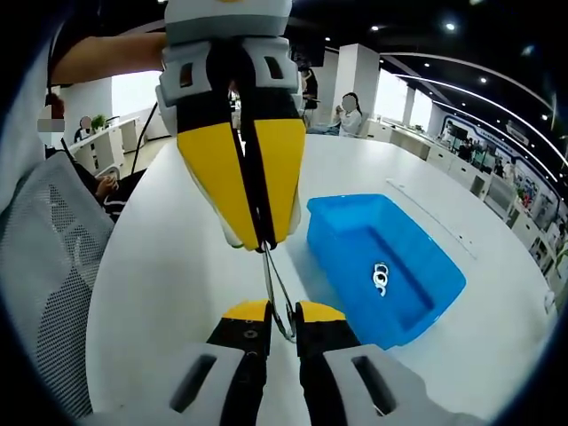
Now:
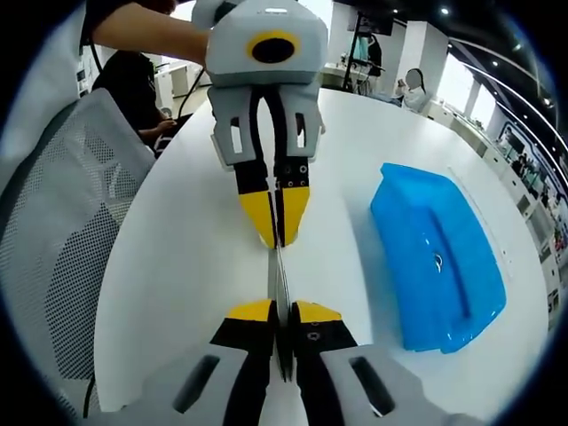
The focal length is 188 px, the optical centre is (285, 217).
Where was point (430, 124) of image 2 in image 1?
[369, 144]
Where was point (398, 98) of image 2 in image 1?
[335, 125]
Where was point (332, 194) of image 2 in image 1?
hidden
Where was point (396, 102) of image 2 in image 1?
[333, 130]
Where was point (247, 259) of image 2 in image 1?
[203, 307]
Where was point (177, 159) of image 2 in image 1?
[132, 223]
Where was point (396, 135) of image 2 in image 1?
[331, 165]
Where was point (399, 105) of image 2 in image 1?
[337, 132]
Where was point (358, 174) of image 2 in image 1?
hidden
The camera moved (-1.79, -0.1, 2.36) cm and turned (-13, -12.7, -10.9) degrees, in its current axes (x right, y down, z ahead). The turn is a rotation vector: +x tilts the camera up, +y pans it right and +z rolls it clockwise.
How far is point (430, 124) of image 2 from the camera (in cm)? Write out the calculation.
Match in image 1: (369, 144)
Lens distortion: too large to triangulate
Depth by eye ≈ 54.0 cm
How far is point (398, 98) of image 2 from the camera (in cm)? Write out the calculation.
Match in image 1: (335, 125)
Lens distortion: too large to triangulate
Depth by eye ≈ 156.1 cm
